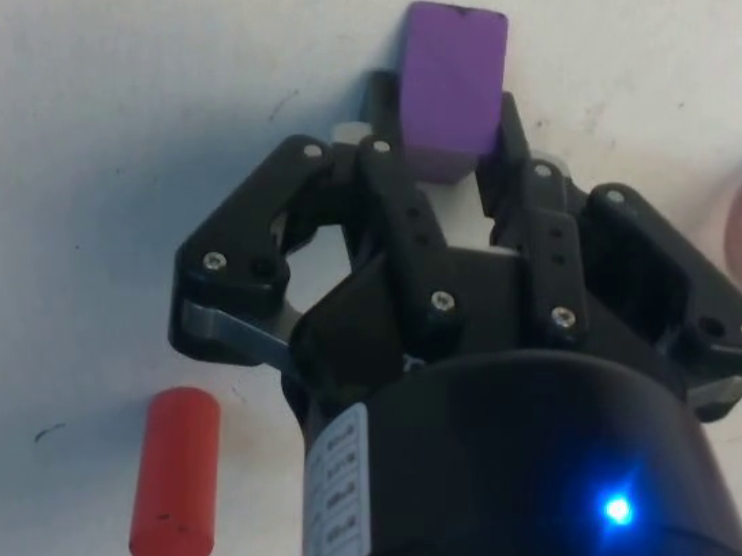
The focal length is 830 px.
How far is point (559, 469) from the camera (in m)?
0.105
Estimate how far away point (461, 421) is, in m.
0.113
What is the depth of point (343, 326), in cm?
14.3
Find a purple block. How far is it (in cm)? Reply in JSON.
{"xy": [453, 91], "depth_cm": 23.9}
